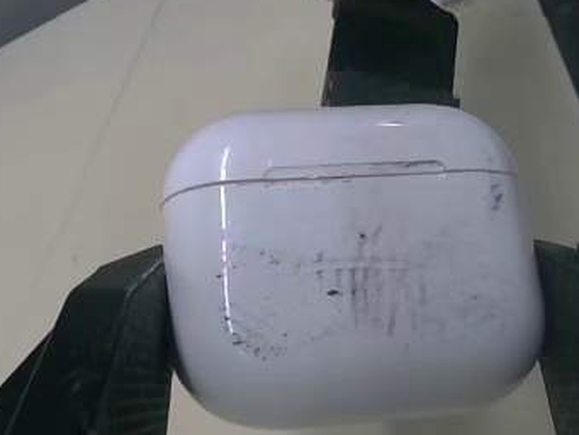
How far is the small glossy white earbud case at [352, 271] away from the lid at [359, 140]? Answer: 1.8 cm
